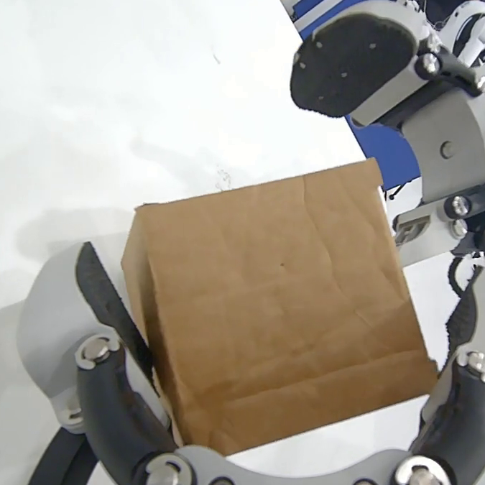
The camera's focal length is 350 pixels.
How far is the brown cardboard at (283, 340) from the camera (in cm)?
10.7
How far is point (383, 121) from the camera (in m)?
0.180
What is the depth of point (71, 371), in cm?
7.5
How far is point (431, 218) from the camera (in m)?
0.141
